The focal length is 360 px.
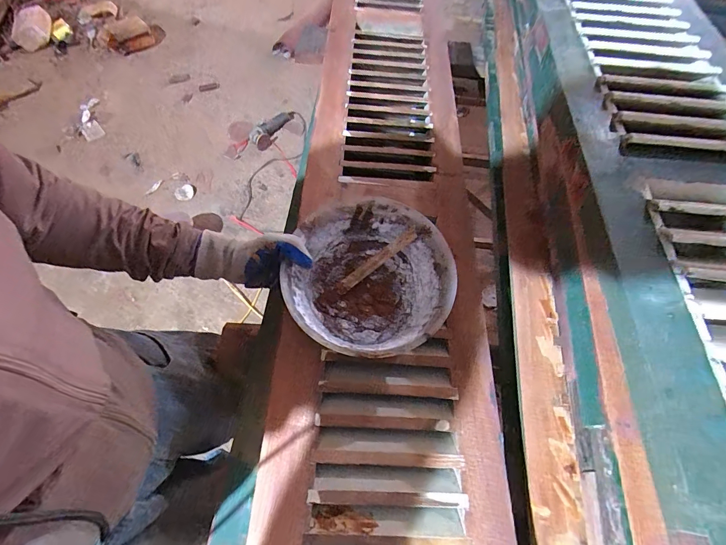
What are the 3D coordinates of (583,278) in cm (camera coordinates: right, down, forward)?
(23.9, 0.6, 39.6)

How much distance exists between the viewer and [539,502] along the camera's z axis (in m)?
0.45

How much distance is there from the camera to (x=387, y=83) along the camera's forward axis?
2.548 ft

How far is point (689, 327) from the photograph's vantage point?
330 millimetres

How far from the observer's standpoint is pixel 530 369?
531 mm

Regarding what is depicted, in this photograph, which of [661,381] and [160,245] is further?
[160,245]

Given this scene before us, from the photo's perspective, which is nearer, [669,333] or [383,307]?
[669,333]

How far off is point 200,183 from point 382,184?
51.56 inches

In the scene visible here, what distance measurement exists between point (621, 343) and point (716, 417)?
0.08 m

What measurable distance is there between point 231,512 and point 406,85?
2.649ft

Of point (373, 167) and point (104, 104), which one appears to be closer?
point (373, 167)

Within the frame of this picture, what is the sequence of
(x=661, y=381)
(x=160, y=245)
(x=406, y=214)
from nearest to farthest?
1. (x=661, y=381)
2. (x=160, y=245)
3. (x=406, y=214)

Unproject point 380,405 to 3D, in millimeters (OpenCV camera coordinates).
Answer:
(21, 166, 455)

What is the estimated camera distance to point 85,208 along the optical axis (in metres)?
0.37

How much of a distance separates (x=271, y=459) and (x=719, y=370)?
44.0cm

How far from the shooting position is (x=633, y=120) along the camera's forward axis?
46.6cm

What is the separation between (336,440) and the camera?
43.1 centimetres

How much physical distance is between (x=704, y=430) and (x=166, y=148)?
6.745ft

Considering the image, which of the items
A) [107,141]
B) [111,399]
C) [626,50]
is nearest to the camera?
[111,399]

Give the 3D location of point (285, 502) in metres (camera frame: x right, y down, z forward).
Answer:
(-0.085, 0.250, 0.399)

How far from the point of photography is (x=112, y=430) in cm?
33.7

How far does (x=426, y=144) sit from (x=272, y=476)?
23.31 inches

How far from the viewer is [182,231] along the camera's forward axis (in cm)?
42.3
